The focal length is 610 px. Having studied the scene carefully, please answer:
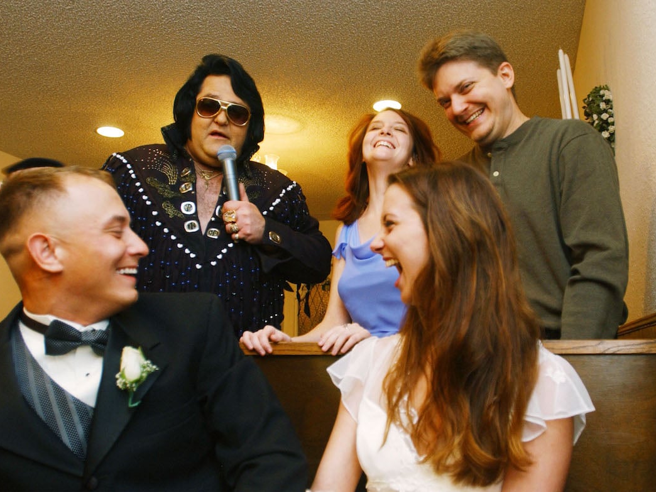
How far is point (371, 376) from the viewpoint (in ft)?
4.59

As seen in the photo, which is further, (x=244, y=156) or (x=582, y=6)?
(x=582, y=6)

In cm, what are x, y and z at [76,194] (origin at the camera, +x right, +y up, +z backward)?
(-55, 11, -134)

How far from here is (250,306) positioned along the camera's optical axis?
2.02 m

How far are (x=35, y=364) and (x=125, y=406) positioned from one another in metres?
0.21

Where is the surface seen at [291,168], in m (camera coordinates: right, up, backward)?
(-0.37, 0.81, -6.30)

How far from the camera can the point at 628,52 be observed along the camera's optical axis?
87.0 inches

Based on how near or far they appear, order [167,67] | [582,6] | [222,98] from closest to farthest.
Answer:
[222,98], [582,6], [167,67]

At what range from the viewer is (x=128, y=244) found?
4.46 feet

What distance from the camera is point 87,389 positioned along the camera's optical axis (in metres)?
1.25

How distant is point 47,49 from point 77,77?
39 centimetres

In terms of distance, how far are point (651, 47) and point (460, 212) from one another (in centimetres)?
103

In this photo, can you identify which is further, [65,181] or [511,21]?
[511,21]

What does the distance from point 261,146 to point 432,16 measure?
2.56m

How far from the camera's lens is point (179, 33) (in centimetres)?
368

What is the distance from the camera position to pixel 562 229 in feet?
5.87

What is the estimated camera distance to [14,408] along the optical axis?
1.19 m

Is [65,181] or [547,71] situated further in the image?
[547,71]

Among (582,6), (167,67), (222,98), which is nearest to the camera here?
(222,98)

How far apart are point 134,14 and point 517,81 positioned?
2.57 metres

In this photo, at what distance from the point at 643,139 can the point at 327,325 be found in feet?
4.00

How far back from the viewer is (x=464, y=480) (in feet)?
3.90

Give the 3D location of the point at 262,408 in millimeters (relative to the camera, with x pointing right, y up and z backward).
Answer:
(-141, -351, -1315)
